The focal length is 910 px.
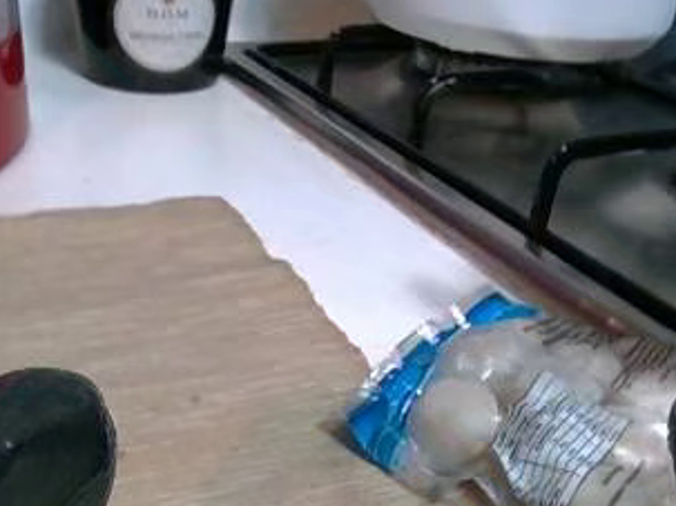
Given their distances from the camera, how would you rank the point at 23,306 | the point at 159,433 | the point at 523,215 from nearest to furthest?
the point at 159,433, the point at 23,306, the point at 523,215

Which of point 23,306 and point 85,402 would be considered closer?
point 85,402

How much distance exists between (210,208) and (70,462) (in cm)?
30.9

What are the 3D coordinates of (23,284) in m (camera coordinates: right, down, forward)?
(-0.111, 0.011, 0.317)

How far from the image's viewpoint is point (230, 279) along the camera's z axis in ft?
1.09

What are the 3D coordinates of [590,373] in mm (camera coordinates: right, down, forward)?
(71, 34, 256)

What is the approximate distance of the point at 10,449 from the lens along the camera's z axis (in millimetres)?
74

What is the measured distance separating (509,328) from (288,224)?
140 millimetres

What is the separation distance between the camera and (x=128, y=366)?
274 mm

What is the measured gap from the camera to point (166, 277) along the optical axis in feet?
1.08

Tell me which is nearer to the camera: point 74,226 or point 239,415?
point 239,415

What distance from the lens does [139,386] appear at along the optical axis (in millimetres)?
264

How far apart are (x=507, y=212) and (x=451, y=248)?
0.03 meters

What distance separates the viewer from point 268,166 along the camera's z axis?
44.7 cm

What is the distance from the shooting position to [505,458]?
0.755ft

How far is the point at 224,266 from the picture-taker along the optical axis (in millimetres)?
341

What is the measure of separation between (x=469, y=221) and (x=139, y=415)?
0.19 m

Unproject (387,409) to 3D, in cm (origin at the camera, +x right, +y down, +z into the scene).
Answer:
(1.3, 4.3, 24.7)

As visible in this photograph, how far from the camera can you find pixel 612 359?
263 mm

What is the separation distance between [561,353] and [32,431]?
0.21m

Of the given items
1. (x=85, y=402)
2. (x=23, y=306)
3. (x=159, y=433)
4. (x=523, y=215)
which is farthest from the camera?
(x=523, y=215)

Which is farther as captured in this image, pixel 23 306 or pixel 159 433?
pixel 23 306

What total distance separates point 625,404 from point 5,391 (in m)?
0.19
